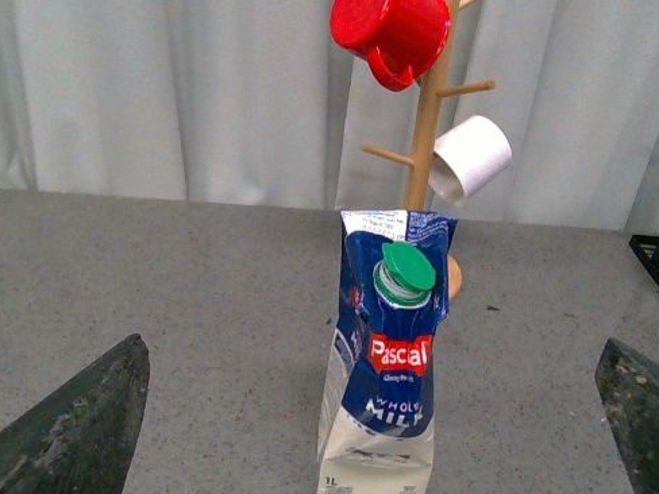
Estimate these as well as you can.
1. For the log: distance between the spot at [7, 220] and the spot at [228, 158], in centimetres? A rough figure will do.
28 centimetres
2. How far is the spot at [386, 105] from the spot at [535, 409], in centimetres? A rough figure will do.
36 centimetres
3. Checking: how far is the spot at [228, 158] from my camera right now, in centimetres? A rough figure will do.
69 centimetres
